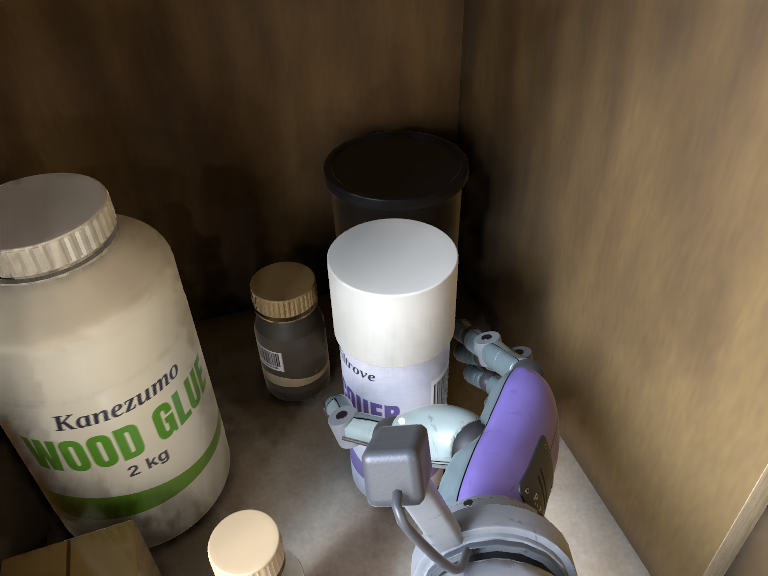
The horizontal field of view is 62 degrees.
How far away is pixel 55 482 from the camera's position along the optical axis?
373 millimetres

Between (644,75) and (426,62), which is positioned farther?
(426,62)

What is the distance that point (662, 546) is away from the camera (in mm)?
385

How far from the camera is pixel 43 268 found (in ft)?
1.004

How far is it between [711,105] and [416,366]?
19.1cm

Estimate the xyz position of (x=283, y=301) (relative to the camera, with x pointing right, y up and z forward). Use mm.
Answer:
(-72, -10, 456)

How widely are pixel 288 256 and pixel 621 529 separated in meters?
0.351

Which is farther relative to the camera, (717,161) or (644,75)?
(644,75)

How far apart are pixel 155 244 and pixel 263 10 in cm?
20.3

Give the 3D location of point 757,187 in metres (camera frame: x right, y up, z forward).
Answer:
(0.152, 0.041, 0.261)

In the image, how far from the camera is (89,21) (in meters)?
0.428

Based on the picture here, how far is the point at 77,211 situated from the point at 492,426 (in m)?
0.228

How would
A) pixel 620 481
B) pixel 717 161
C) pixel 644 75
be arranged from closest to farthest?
pixel 717 161
pixel 644 75
pixel 620 481

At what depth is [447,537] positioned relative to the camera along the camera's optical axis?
0.773ft

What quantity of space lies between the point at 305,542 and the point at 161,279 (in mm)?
204

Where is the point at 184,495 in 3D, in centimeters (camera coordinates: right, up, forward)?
(-12.8, -13.3, 41.2)

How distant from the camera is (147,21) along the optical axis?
43.8 cm

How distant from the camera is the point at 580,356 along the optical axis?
17.09 inches

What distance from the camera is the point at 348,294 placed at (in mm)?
329

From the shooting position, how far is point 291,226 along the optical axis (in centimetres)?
57.1

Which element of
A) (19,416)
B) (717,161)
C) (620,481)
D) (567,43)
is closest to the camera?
(717,161)

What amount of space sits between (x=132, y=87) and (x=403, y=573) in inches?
15.07

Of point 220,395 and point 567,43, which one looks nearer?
point 567,43
